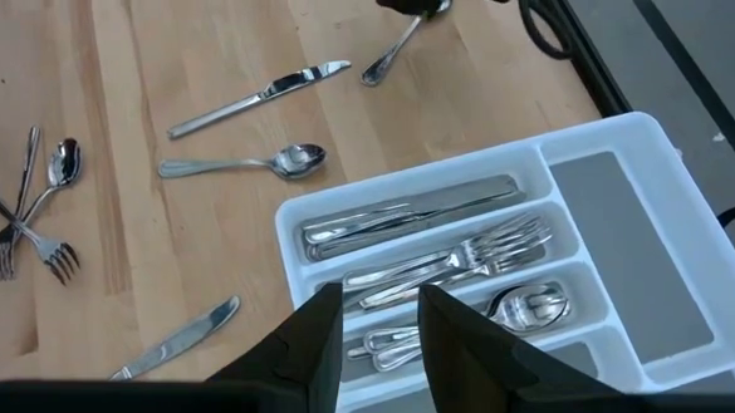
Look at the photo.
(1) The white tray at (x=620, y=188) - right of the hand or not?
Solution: yes
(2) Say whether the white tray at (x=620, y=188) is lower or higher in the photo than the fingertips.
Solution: higher
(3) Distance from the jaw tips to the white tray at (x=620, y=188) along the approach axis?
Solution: 31.8 centimetres
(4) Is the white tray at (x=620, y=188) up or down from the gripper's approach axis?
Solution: down
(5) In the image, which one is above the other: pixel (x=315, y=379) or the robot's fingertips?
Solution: the robot's fingertips
